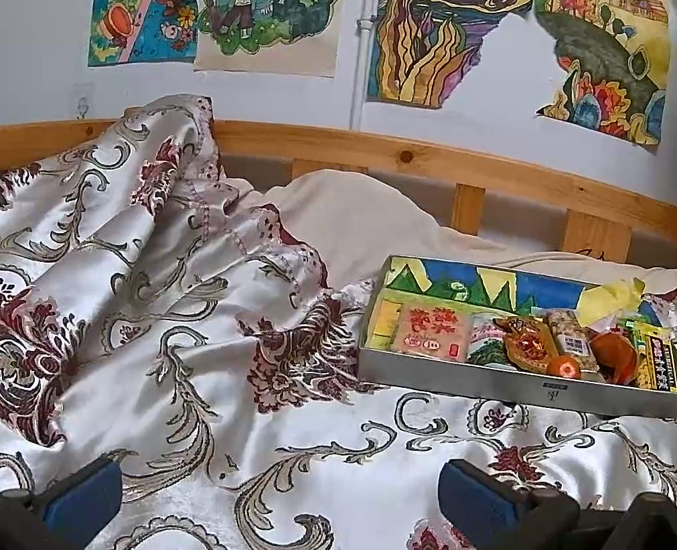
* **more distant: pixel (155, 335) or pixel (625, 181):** pixel (625, 181)
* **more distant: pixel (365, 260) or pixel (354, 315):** pixel (365, 260)
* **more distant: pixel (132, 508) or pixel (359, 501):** pixel (359, 501)
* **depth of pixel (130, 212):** 45.0 centimeters
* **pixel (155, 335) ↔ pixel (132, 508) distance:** 14.9 centimeters
